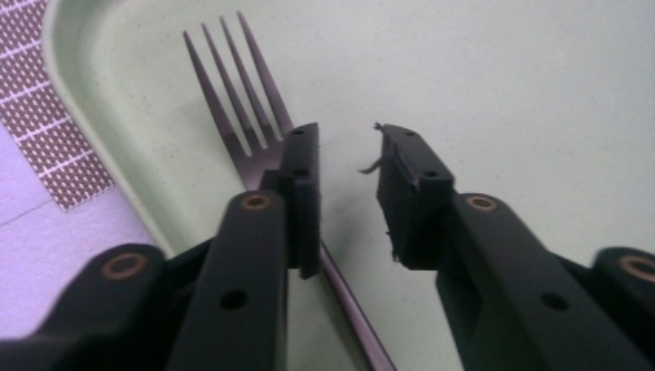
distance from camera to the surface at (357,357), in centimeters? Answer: 11.7
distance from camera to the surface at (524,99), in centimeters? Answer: 14.1
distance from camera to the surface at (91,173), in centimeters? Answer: 10.6
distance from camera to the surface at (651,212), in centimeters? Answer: 15.1
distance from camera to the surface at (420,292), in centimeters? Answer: 12.4
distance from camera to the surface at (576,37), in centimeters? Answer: 14.9
